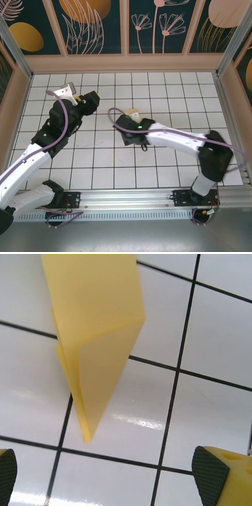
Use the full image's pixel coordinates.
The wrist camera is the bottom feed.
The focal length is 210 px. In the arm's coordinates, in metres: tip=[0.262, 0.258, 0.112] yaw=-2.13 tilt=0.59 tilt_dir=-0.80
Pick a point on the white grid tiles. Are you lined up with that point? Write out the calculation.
White grid tiles: at (210, 333)
Going straight down, the gripper lands at: (86, 430)
Gap right in the image ≈ 0.137 m
Gap up in the image ≈ 0.098 m
Image right, in the arm's axes = (cos(yaw), sin(yaw)) = (cos(-2.13), sin(-2.13)) = (-0.531, -0.848)
Image up, in the arm's axes = (-sin(yaw), cos(yaw)) = (0.848, -0.531)
Move = gap right × image right + gap up × image up = 0.137 × (-0.531, -0.848) + 0.098 × (0.848, -0.531) = (0.010, -0.168) m
Goal = tip + move = (0.262, 0.258) + (0.010, -0.168) = (0.272, 0.090) m
Distance to move = √(0.010² + (-0.168)²) = 0.168 m
Lined up (within 0.02 m)? 0.168 ≥ 0.02, so no
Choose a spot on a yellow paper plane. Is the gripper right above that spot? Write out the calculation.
Yellow paper plane: at (95, 323)
Going straight down, the gripper lands at: (86, 430)
Gap right in the image ≈ 0.010 m
Gap up in the image ≈ 0.102 m
Image right, in the arm's axes = (cos(yaw), sin(yaw)) = (cos(-2.13), sin(-2.13)) = (-0.531, -0.848)
Image up, in the arm's axes = (-sin(yaw), cos(yaw)) = (0.848, -0.531)
Move = gap right × image right + gap up × image up = 0.010 × (-0.531, -0.848) + 0.102 × (0.848, -0.531) = (0.081, -0.063) m
Goal = tip + move = (0.262, 0.258) + (0.081, -0.063) = (0.343, 0.195) m
Distance to move = √(0.081² + (-0.063)²) = 0.103 m
Lined up (within 0.02 m)? 0.103 ≥ 0.02, so no
